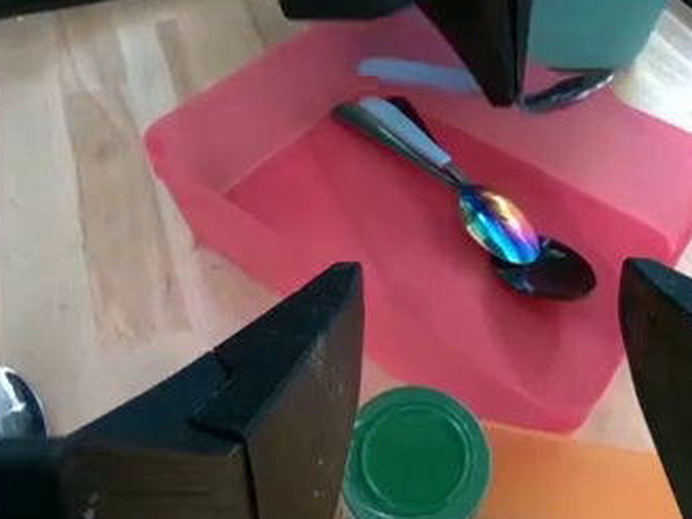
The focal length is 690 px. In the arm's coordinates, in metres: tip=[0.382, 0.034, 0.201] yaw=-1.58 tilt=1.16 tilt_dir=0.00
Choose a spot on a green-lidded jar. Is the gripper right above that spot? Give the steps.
Green-lidded jar: at (414, 460)
Where the gripper would land: below the picture
Gap right in the picture ≈ -0.020 m
Gap up in the picture ≈ 0.020 m
Picture right, in the arm's axes = (cos(yaw), sin(yaw)) = (cos(-1.58), sin(-1.58)) = (-0.009, -1.000)
Picture up, in the arm's axes = (-sin(yaw), cos(yaw)) = (1.000, -0.009)
Move = gap right × picture right + gap up × picture up = -0.020 × (-0.009, -1.000) + 0.020 × (1.000, -0.009) = (0.020, 0.020) m
Goal = tip + move = (0.382, 0.034) + (0.020, 0.020) = (0.402, 0.054) m
Distance to move = √(0.020² + 0.020²) = 0.028 m
Lined up (within 0.02 m)? 0.028 ≥ 0.02, so no
